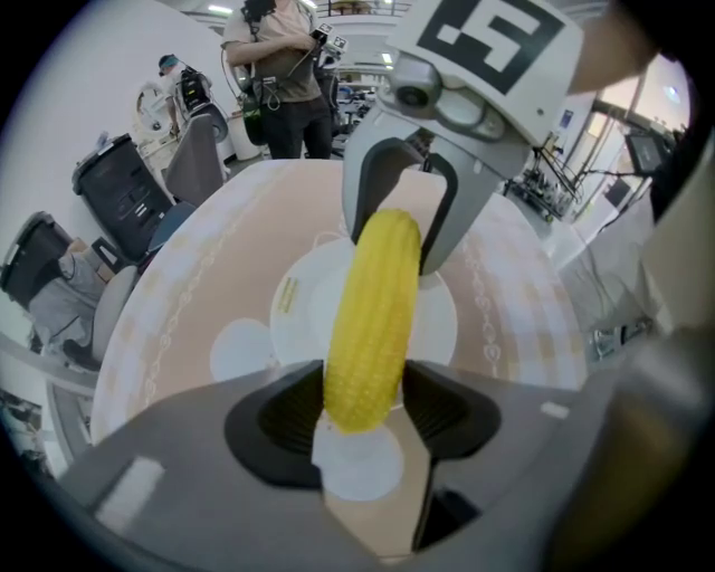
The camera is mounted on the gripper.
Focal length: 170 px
| lens-to-point at (336,259) distance (millimeters) | 162 |
| range offset the point at (266,244) behind the point at (284,279) (millimeters) | 39 |
| depth at the point at (301,197) (millimeters) | 235 |
| measured distance the point at (336,259) to the point at (397,322) (millimeters) | 86 |
| deeper of the point at (270,283) and the point at (397,322) | point at (270,283) |
| depth of the point at (397,227) (millimeters) | 127 |
| spatial distance the point at (397,227) to the point at (284,279) (millimeters) | 105 |
